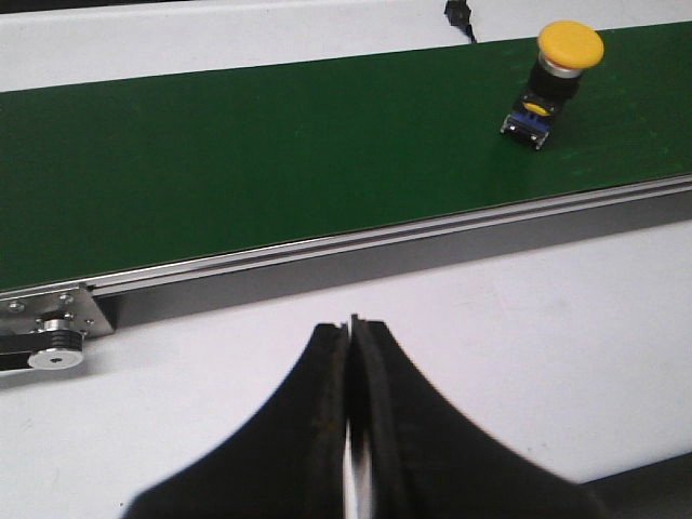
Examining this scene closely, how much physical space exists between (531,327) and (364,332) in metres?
0.288

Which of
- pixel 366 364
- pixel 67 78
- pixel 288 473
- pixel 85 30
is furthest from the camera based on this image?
pixel 85 30

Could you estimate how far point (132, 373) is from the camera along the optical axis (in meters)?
0.333

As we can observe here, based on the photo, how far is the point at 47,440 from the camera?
0.308 metres

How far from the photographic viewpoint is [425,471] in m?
0.065

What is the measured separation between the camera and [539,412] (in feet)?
1.115

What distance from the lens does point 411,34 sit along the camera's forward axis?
532 millimetres

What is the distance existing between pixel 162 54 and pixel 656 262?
0.450 m

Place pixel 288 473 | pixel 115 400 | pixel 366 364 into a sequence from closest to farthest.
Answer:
1. pixel 288 473
2. pixel 366 364
3. pixel 115 400

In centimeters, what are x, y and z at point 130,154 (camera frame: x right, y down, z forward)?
(-13.7, -5.1, 33.7)

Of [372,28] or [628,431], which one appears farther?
[372,28]

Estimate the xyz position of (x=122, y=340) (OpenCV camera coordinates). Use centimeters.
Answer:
(-14.4, 6.7, 34.3)

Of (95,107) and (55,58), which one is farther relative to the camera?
(55,58)

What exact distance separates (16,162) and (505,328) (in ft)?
1.092

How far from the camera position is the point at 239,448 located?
69mm

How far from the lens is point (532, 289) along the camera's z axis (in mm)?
388

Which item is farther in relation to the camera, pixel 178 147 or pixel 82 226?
pixel 178 147

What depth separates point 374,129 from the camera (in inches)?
14.32

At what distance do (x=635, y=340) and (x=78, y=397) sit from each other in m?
0.366

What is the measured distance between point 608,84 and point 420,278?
204mm

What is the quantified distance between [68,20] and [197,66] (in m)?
0.132

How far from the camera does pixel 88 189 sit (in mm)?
320

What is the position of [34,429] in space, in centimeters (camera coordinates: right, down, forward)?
(-18.1, 11.3, 31.0)
